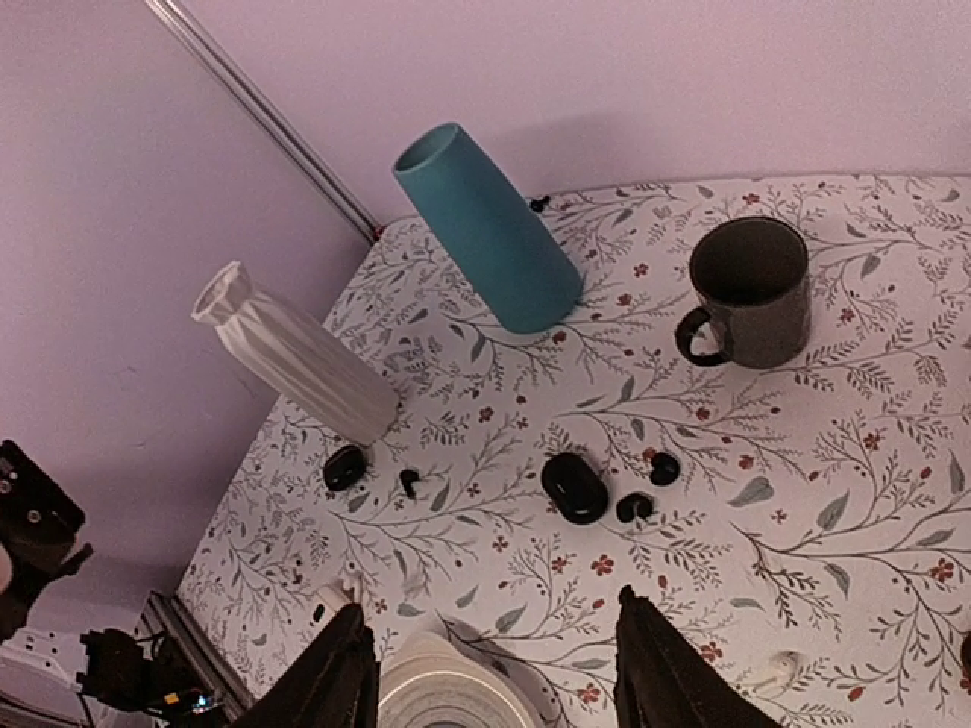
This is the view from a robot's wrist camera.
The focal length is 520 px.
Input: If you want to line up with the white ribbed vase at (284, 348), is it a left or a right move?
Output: left
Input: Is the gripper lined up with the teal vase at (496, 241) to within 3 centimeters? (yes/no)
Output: yes
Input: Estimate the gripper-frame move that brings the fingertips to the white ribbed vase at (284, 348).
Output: left 18.9 centimeters, down 9.7 centimeters, forward 35.9 centimeters
